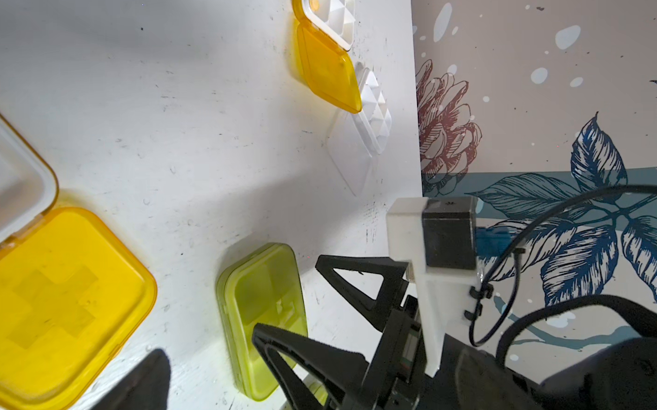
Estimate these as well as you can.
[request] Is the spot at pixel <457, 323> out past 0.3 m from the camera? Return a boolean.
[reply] false
